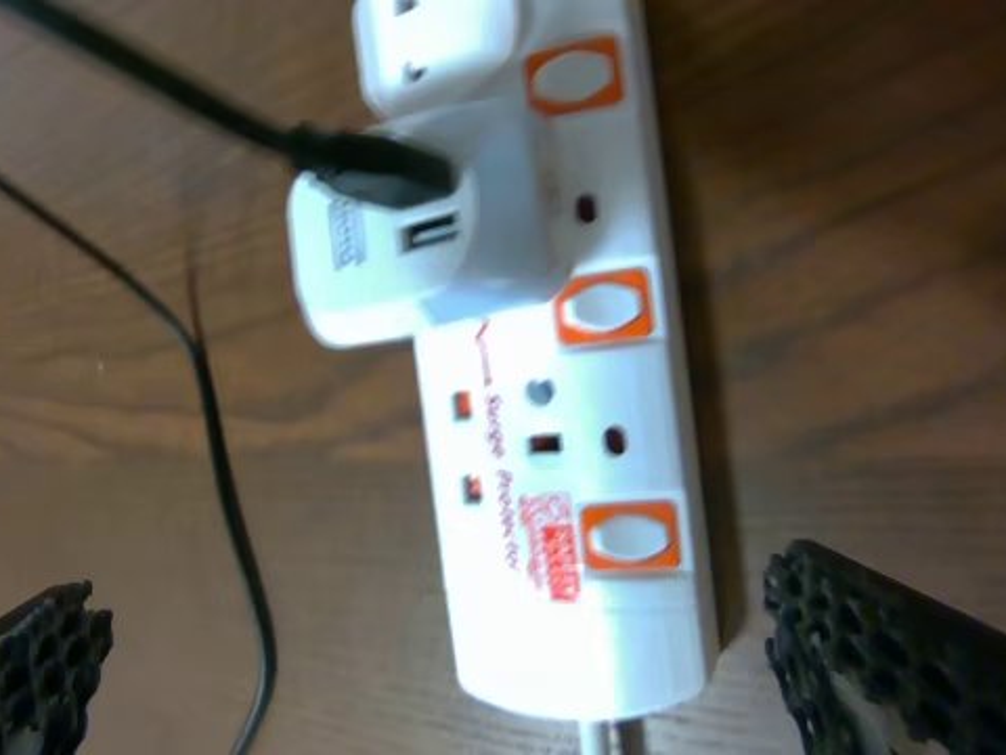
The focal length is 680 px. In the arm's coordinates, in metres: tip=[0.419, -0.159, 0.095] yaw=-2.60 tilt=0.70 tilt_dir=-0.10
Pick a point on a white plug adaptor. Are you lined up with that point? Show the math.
White plug adaptor: pixel (401, 271)
Where the gripper would land if it went straight down: (595, 514)
Error right in the picture: about -0.031 m
Error up in the picture: about 0.055 m
Picture right, in the arm's axes = (cos(yaw), sin(yaw)) = (cos(-2.60), sin(-2.60)) = (-0.857, -0.516)
Picture up, in the arm's axes = (-sin(yaw), cos(yaw)) = (0.516, -0.857)
Move = error right * picture right + error up * picture up = -0.031 * (-0.857, -0.516) + 0.055 * (0.516, -0.857) = (0.055, -0.031) m
New position = tip + move = (0.419, -0.159) + (0.055, -0.031) = (0.474, -0.190) m
Length of the move = sqrt(0.055^2 + (-0.031)^2) = 0.063 m
Lined up (within 0.02 m)? 0.063 >= 0.02, so no
